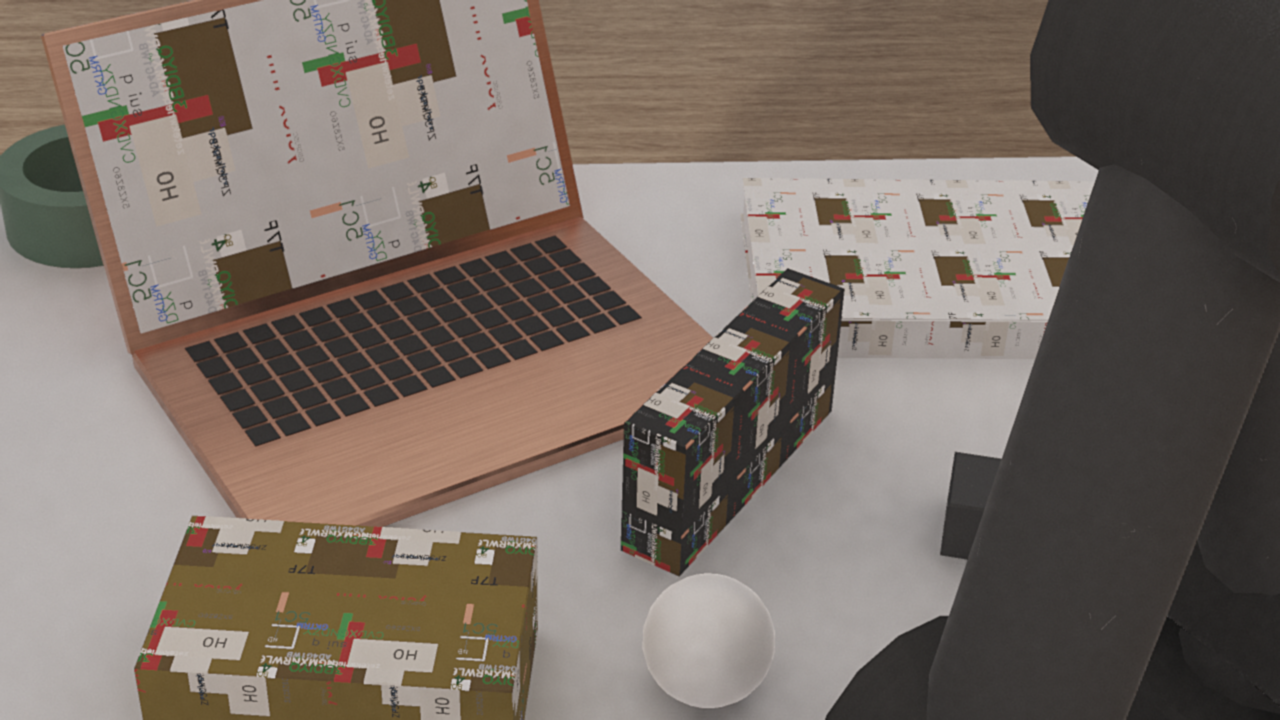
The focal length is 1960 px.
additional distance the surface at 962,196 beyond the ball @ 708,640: 39.4 centimetres
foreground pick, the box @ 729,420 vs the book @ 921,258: the box
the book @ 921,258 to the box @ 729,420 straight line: 28.1 centimetres
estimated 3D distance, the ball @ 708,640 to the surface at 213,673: 23.5 centimetres
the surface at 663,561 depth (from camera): 107.0 centimetres
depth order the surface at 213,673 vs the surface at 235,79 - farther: the surface at 235,79
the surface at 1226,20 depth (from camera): 67.4 centimetres
